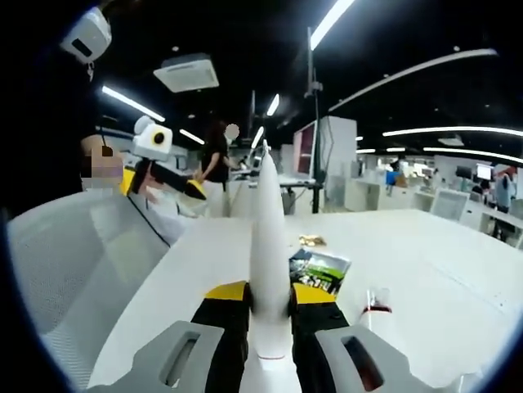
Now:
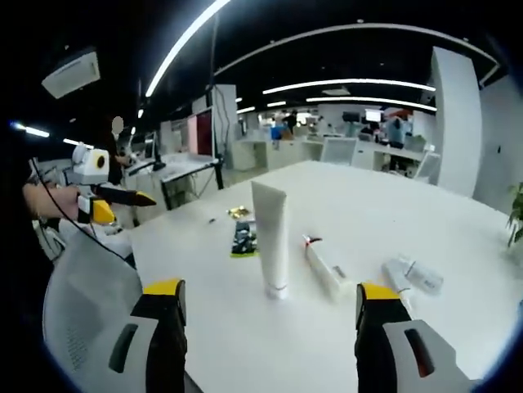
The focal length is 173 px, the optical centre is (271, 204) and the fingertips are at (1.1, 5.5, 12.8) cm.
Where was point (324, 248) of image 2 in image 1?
[387, 325]
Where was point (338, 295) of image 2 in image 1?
out of view
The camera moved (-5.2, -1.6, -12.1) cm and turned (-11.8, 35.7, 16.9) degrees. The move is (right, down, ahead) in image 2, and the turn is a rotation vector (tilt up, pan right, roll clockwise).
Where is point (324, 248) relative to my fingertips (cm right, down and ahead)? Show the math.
Same point in image 1: (387, 325)
Lens distortion: too large to triangulate
Depth: about 30.6 cm
Right of the camera: about 9.8 cm
Down from the camera: about 8.2 cm
From the fingertips = (right, down, depth) - fingertips = (9.8, 8.2, 30.6) - (1.1, 5.5, 12.8) = (8.7, 2.7, 17.8) cm
Would the fingertips close on that exact spot? no
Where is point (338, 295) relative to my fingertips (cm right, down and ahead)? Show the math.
Same point in image 1: out of view, so can't triangulate
Depth: about 24.1 cm
Right of the camera: about 11.0 cm
Down from the camera: about 14.9 cm
From the fingertips = (right, down, depth) - fingertips = (11.0, 14.9, 24.1) - (1.1, 5.5, 12.8) = (9.9, 9.4, 11.3) cm
Would the fingertips close on that exact spot? no
